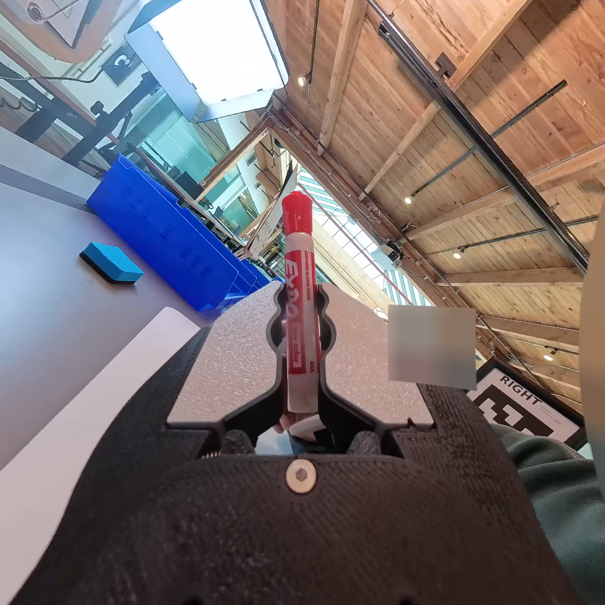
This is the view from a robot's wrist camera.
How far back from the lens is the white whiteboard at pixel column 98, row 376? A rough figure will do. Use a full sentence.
The range from the camera to the white whiteboard at pixel column 98, row 376 is 19 cm.
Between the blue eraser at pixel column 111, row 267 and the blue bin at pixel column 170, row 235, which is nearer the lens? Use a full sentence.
In this photo, of the blue bin at pixel column 170, row 235 and the blue eraser at pixel column 111, row 267, the one closer to the camera is the blue eraser.
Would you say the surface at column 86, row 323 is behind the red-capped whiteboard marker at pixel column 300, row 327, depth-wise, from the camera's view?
yes
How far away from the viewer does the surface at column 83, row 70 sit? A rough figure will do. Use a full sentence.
Measured from the camera, the surface at column 83, row 70 is 388 cm away.
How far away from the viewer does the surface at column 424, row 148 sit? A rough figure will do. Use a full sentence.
The surface at column 424, row 148 has a depth from the camera of 340 cm.
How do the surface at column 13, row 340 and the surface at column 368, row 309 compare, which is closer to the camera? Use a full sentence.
In the comparison between the surface at column 13, row 340 and the surface at column 368, row 309, the closer to the camera is the surface at column 368, row 309.
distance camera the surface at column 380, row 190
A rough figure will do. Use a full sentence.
The surface at column 380, row 190 lies at roughly 478 cm from the camera.
